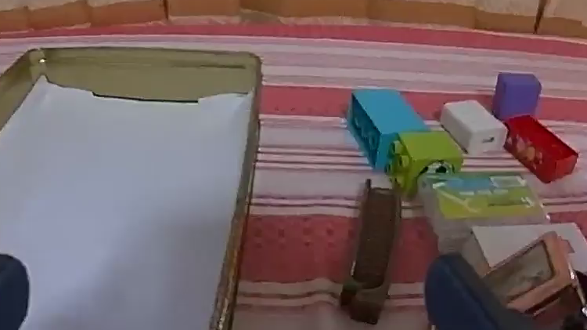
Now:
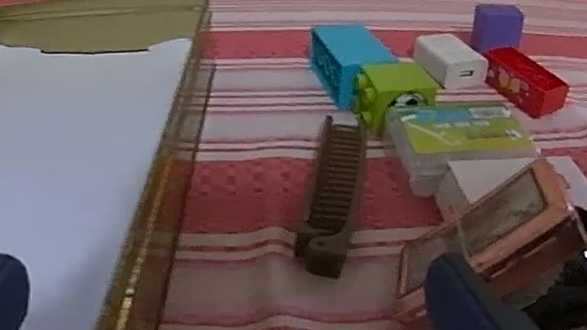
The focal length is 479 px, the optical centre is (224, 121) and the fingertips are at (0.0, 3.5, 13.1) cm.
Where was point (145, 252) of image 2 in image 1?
[228, 301]
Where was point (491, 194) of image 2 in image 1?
[508, 260]
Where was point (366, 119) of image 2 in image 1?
[400, 182]
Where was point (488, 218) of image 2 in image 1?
[504, 281]
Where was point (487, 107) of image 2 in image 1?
[506, 176]
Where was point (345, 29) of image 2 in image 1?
[381, 94]
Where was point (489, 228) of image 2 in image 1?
[505, 290]
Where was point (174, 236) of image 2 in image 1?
[237, 283]
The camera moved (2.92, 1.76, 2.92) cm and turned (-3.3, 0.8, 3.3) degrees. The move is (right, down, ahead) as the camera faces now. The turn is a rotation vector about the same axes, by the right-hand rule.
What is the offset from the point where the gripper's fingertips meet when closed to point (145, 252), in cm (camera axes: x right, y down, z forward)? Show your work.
Same point in image 1: (228, 301)
Lens distortion: small
Without the rotation = (228, 301) rotated by (3.3, -0.8, -3.3) degrees = (231, 270)
Disparity in x = 231 - 145 = 86 px
Pixels from centre = 231 - 224 = 7 px
Depth = (focal length * move right - pixels from centre * move ahead) / disparity = (479 * 2.92 - 7 * 2.92) / 86 = (1398.68 - 20.44) / 86 = 1378.24 / 86 = 16.0 cm
Right of the camera ~ -2.8 cm
Down from the camera ~ 4.5 cm
Offset = (right, down, depth) - fingertips = (-2.8, 4.5, 16.0) - (0.0, 3.5, 13.1) = (-2.8, 1.0, 2.9) cm
Between the fingers? no
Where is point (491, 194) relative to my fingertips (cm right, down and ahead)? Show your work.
Same point in image 1: (508, 260)
Lens distortion: too large to triangulate
Depth ~ 16.0 cm
Right of the camera ~ 10.1 cm
Down from the camera ~ 2.7 cm
Offset = (right, down, depth) - fingertips = (10.1, 2.7, 16.0) - (0.0, 3.5, 13.1) = (10.1, -0.8, 2.9) cm
Between the fingers? no
